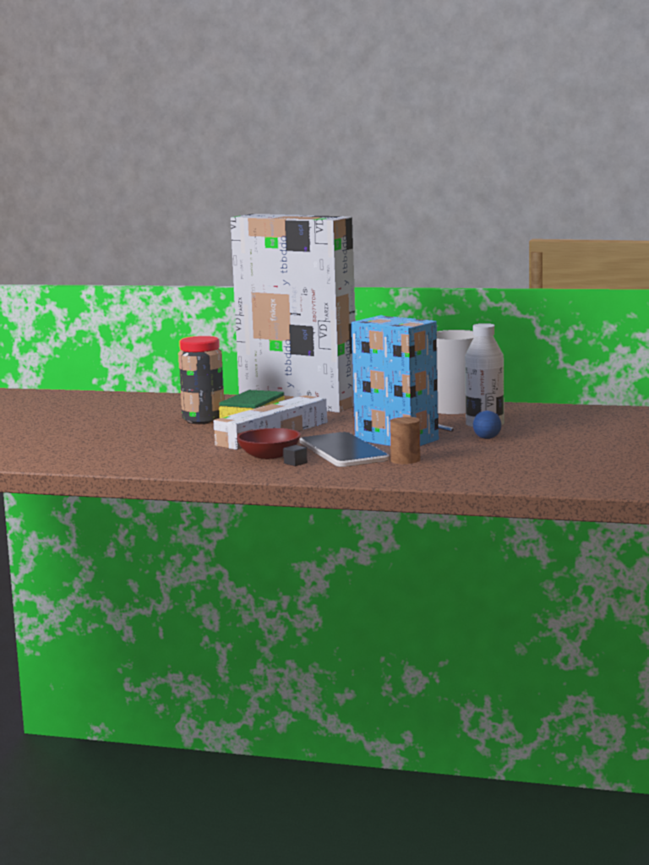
[INFO] true distance point <556, 731> to the cylinder at <405, 440>: 0.98 metres
[INFO] distant one of point <628, 560>, the phone at <344, 449>: Point <628, 560>
[INFO] the box at <272, 417> distance from viewpoint: 2.22 metres
[INFO] the cylinder at <405, 440> depth estimate: 2.06 metres
[INFO] the bottle at <483, 374> range from camera: 2.23 metres
[INFO] distance from the phone at <344, 449> to the box at <272, 417>: 0.15 metres
[INFO] point <254, 287> camera range: 2.41 metres
[INFO] point <376, 827> z-depth: 2.71 metres
